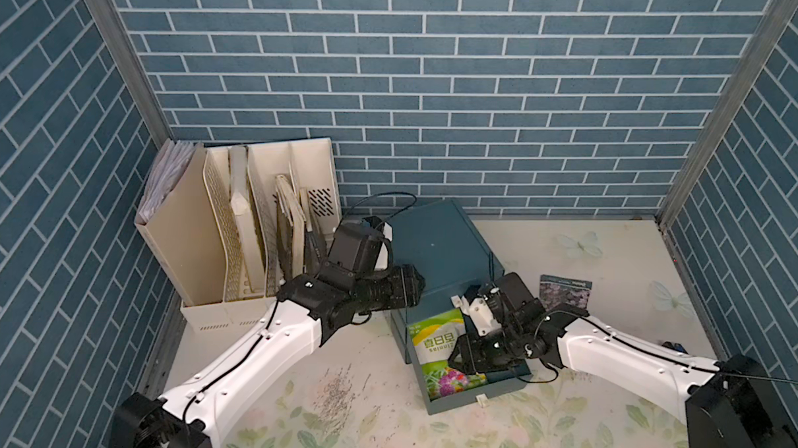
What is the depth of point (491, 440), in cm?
88.3
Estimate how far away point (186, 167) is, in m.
0.88
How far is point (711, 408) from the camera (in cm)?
45.5
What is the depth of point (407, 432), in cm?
89.1
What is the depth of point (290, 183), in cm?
97.7
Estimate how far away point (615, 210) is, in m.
1.27
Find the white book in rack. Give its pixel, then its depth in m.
(241, 200), 0.889 m
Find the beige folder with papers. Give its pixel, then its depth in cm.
(178, 209), 84.7 cm
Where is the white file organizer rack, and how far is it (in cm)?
(281, 203), 97.1 cm
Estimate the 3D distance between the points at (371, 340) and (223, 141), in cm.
56.1
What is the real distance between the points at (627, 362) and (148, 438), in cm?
49.8
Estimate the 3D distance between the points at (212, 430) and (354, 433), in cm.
48.0
